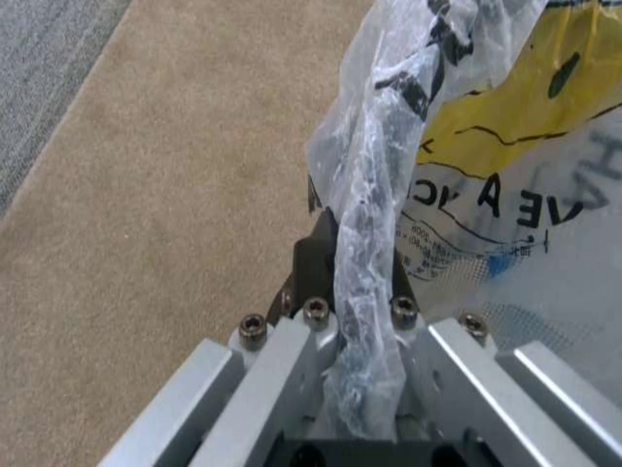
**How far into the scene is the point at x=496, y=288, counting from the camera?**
8.5 inches

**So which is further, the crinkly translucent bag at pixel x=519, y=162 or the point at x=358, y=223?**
the crinkly translucent bag at pixel x=519, y=162

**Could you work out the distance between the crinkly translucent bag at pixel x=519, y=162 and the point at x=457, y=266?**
2.9 inches

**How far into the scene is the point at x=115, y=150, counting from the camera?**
18.5 inches

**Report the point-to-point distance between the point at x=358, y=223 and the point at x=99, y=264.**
16.7 inches

